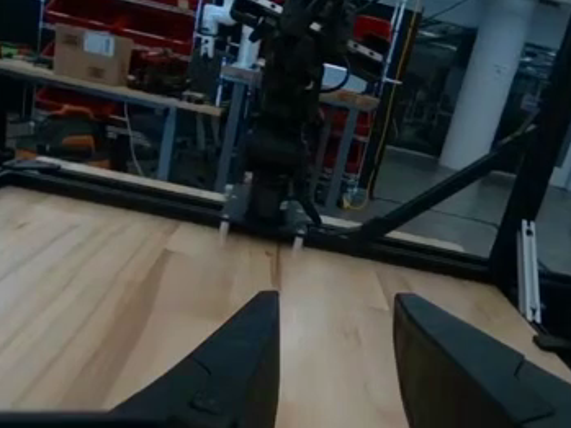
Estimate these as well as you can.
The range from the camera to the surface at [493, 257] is 78.9 centimetres.
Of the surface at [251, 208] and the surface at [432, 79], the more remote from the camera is the surface at [432, 79].
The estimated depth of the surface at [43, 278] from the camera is 51.8 centimetres.
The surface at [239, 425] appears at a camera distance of 5.9 centimetres.
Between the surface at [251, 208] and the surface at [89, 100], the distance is 280.6 centimetres.
